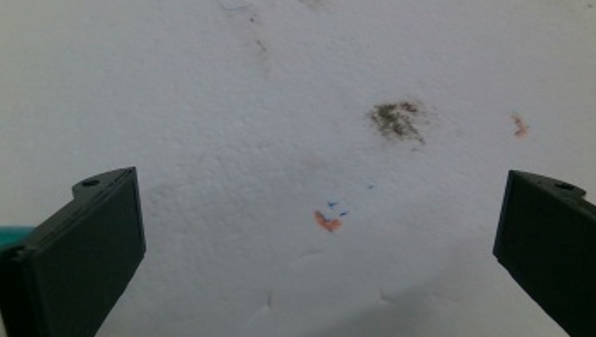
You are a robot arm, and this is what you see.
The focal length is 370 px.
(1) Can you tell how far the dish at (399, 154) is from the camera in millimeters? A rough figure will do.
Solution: can't see any dish
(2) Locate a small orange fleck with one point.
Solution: (327, 220)
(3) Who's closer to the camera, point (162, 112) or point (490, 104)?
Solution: point (162, 112)
